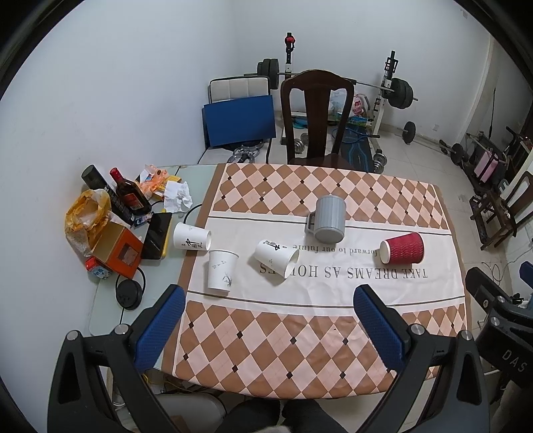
**Could you check which is nearer to the camera, the checked tablecloth at (299, 332) or the bottle at (128, 194)?**
The checked tablecloth is closer.

**Need the closer of the dark wooden chair at (316, 116) and the grey mug at (328, 219) to the camera.**
Pretty sure it's the grey mug.

**Set the gripper width for the white paper cup at (276, 258): how wide is it?**
6.1 cm or so.

**What's the length of the vector from the grey mug at (328, 219) to the red ribbed paper cup at (402, 248)?**
About 20.8 cm, straight-line.

